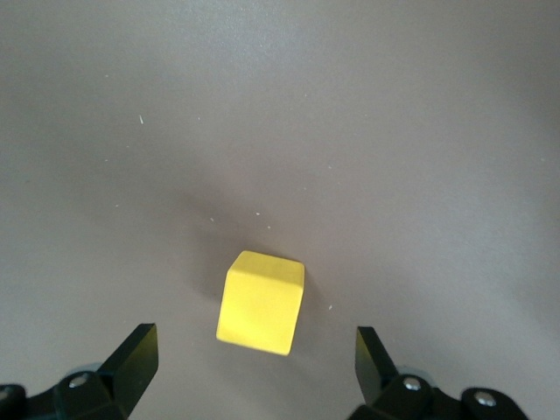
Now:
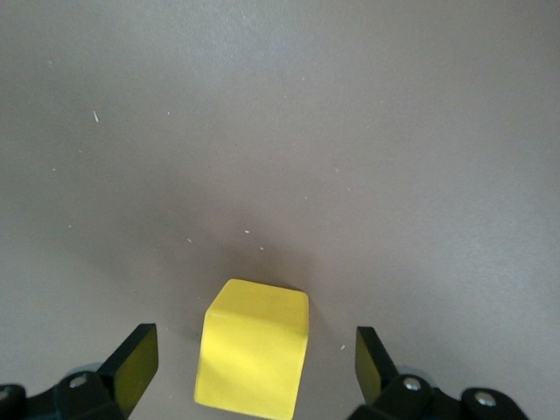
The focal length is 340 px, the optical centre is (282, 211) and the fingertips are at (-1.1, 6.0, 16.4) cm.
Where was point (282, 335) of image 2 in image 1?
[283, 289]
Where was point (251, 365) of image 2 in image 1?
[259, 311]
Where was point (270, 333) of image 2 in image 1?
[275, 287]
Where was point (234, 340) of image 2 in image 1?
[248, 292]
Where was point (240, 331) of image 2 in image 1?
[252, 285]
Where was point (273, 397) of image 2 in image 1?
[275, 336]
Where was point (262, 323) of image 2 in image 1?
[269, 280]
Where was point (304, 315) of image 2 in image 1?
[301, 277]
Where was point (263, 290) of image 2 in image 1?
[270, 259]
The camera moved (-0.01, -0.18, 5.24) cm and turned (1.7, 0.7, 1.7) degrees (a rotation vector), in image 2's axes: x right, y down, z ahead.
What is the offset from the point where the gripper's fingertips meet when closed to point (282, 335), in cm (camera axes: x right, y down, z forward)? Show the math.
Same point in image 1: (283, 289)
Lens distortion: small
Without the rotation = (283, 289) rotated by (-1.7, -0.7, -1.7) degrees = (281, 300)
Parallax in y = 300 - 335 = -35 px
Pixels from centre = 300 - 211 = 89 px
Depth = (focal length * move down - pixels from centre * move ahead) / parallax = (340 * (-0.18) - 89 * 5.24) / (-35) = (-61.2 - 466.36) / (-35) = -527.56 / (-35) = 15.1 cm
Right of the camera = (x - centre x) * depth / focal length = (282 - 282) * 15.1 / 340 = 0.0 cm
Down from the camera = (y - centre y) * depth / focal length = (335 - 211) * 15.1 / 340 = 5.5 cm
From the fingertips = (right, down, depth) - fingertips = (0.0, 5.5, 15.1) - (-1.1, 6.0, 16.4) = (1.1, -0.5, -1.3) cm
If I closed now, would that point be between the fingertips? yes
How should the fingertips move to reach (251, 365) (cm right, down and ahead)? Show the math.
Same point in image 1: (259, 311)
Lens distortion: small
Without the rotation = (259, 311) rotated by (-1.7, -0.7, -1.7) degrees = (258, 323)
Parallax in y = 323 - 365 = -42 px
Pixels from centre = 323 - 211 = 112 px
Depth = (focal length * move down - pixels from centre * move ahead) / parallax = (340 * (-0.18) - 112 * 5.24) / (-42) = (-61.2 - 586.88) / (-42) = -648.08 / (-42) = 15.4 cm
Right of the camera = (x - centre x) * depth / focal length = (251 - 282) * 15.4 / 340 = -1.4 cm
Down from the camera = (y - centre y) * depth / focal length = (365 - 211) * 15.4 / 340 = 7.0 cm
From the fingertips = (right, down, depth) - fingertips = (-1.4, 7.0, 15.4) - (-1.1, 6.0, 16.4) = (-0.3, 1.0, -1.0) cm
If I closed now, would that point be between the fingertips? yes
